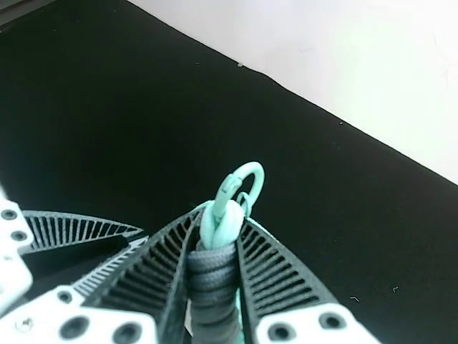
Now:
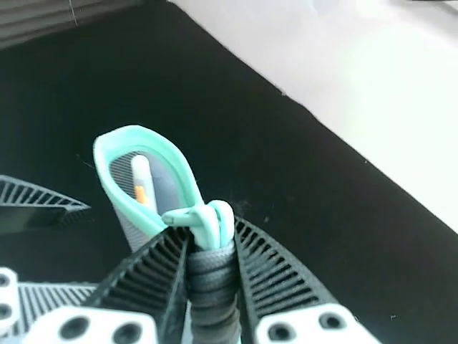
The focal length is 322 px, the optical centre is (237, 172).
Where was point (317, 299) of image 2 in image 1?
on the gripper
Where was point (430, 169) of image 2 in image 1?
[411, 117]
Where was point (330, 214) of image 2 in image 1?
[310, 189]
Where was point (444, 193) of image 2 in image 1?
[430, 140]
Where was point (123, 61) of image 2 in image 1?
[55, 64]
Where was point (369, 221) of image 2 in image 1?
[354, 187]
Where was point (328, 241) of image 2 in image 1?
[313, 219]
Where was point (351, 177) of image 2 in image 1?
[327, 142]
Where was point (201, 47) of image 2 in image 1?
[141, 30]
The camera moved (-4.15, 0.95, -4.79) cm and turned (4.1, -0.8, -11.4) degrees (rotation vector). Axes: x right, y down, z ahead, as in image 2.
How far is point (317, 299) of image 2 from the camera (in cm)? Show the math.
Same point in image 1: it moves with the camera, so can't triangulate
Depth by eye ≈ 8.6 cm
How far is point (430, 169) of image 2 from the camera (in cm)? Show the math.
Same point in image 1: (411, 117)
Lens distortion: small
Without the rotation = (411, 117) rotated by (-4.1, 0.8, 11.4) degrees = (421, 176)
Parallax in x = 421 − 430 = -9 px, too small to triangulate
Depth by eye ≈ 48.8 cm
